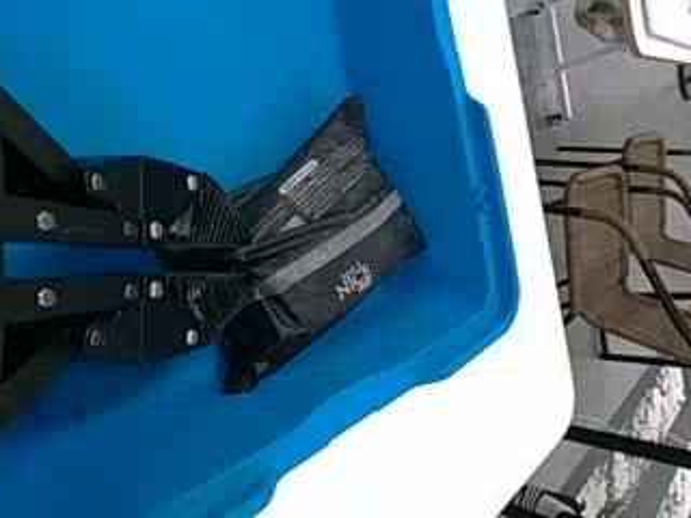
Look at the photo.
1. From the camera's point of view, is the spot at (575, 275) or the spot at (258, 195) farther away? Return JSON.
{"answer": "spot at (575, 275)"}
2. Which is the closer of the two, the spot at (551, 223) or the spot at (363, 102)? Return JSON.
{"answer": "spot at (363, 102)"}
3. What's the difference between how far the spot at (635, 167) is and how far the spot at (173, 417) is from the camera (inches)? A rough figure will do. Return JSON.
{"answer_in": 45}
4. Estimate the distance that separates the spot at (363, 102) and the spot at (551, 223). Report lengths in inches. A rough figure will do. Return JSON.
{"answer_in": 75}
